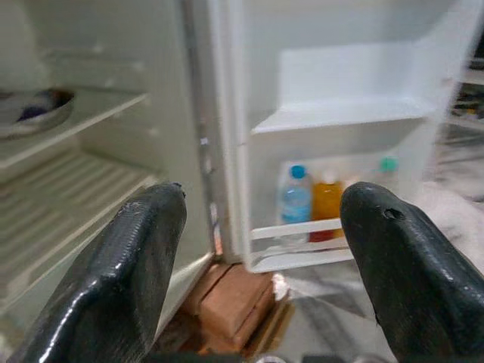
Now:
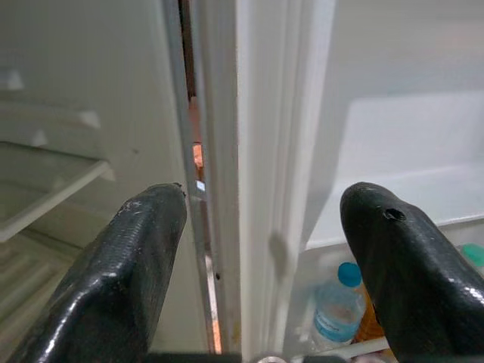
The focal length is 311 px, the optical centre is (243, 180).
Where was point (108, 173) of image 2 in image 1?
[147, 100]
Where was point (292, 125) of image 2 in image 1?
[231, 50]
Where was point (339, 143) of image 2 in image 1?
[278, 75]
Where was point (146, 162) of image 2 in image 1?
[169, 90]
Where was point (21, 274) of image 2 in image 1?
[94, 172]
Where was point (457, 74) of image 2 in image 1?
[345, 32]
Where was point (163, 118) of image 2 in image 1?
[178, 61]
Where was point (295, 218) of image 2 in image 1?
[239, 102]
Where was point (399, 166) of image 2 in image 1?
[321, 93]
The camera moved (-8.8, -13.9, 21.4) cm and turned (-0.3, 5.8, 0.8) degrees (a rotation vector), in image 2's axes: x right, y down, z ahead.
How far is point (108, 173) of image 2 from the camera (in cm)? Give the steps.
Same point in image 1: (147, 100)
Lens distortion: small
Corrected for the turn = (147, 100) rotated by (0.3, -5.8, -0.8) degrees = (110, 97)
Disparity in y = 97 - 173 = -76 px
Pixels from centre = 97 - 180 = -83 px
Depth = (focal length * move down - pixels from centre * move ahead) / disparity = (311 * (-13.9) - (-83) * 21.4) / (-76) = (-4322.9 - (-1776.2)) / (-76) = -2546.7 / (-76) = 33.5 cm
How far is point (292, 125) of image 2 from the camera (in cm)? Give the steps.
Same point in image 1: (231, 50)
Lens distortion: small
Corrected for the turn = (231, 50) rotated by (0.3, -5.8, -0.8) degrees = (197, 47)
Disparity in x = 197 - 292 = -95 px
Pixels from centre = 197 - 243 = -46 px
Depth = (focal length * move right - pixels from centre * move ahead) / disparity = (311 * (-8.8) - (-46) * 21.4) / (-95) = (-2736.8 - (-984.4)) / (-95) = -1752.4 / (-95) = 18.4 cm
